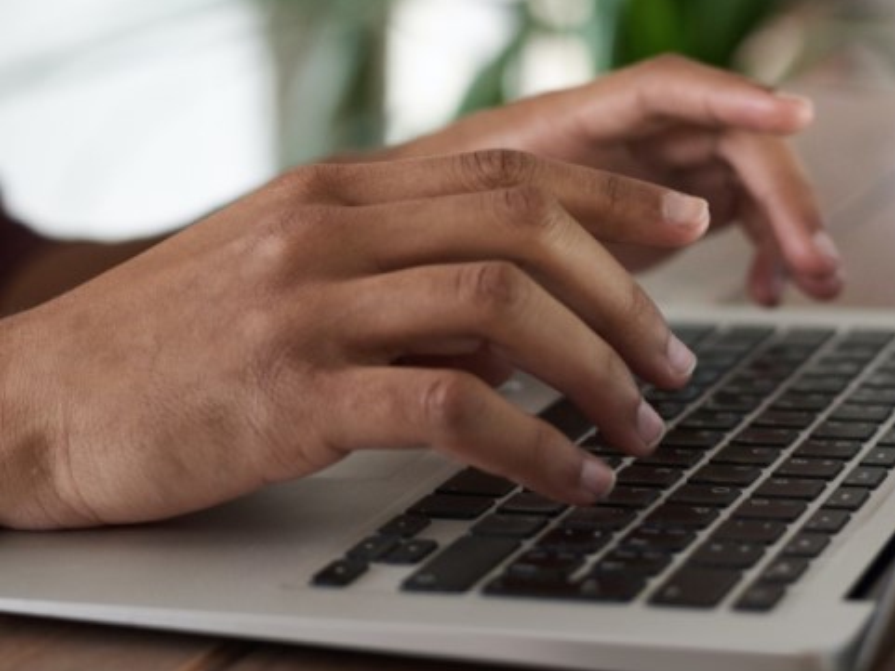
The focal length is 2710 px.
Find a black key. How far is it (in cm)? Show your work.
Location: (460, 564)
Opposite edges: (404, 588), (518, 541)
Apparent span = sqrt((518 - 404)^2 + (588 - 541)^2) = 123 px
Physical span ≈ 3.0 cm
Depth = focal length * physical span / apparent span = 2710 * 3.0 / 123 = 66.1 cm
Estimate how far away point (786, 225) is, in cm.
94.9
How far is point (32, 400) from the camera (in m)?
0.72
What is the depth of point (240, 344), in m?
0.69
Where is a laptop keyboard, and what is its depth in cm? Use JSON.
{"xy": [702, 476], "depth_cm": 72.2}
